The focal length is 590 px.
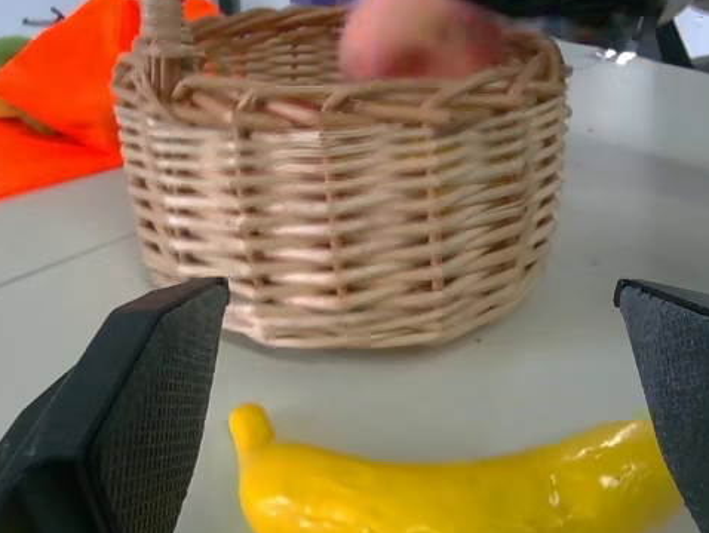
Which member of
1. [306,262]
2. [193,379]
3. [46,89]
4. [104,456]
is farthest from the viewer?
[46,89]

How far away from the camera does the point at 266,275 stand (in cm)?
21.4

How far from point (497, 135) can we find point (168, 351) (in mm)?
154

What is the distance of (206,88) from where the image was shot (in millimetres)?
193

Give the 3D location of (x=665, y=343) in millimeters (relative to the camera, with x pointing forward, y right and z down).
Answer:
(86, 46, 12)

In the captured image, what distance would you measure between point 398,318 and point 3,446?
0.552 feet

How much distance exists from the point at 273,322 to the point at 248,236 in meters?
0.035

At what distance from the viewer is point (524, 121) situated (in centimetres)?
20.8

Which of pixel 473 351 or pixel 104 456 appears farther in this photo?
pixel 473 351

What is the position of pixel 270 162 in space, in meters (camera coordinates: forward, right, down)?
(0.192, -0.027, -0.034)

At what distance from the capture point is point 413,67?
0.227m

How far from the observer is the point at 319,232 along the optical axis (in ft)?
0.659

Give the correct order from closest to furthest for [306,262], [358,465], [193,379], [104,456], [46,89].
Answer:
1. [104,456]
2. [193,379]
3. [358,465]
4. [306,262]
5. [46,89]

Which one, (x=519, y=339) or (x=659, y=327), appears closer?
(x=659, y=327)

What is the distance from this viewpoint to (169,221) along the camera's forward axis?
22.0cm

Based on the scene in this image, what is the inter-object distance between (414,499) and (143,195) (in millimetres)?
156

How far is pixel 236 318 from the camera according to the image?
0.227 metres

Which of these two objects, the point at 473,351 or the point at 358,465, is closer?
the point at 358,465

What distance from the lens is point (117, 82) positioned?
0.218 meters

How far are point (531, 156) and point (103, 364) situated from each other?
18.5cm

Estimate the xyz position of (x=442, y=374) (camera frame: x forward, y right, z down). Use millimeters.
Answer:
(232, 35, 43)

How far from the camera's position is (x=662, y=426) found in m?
0.089

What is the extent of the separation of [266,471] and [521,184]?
0.133 metres
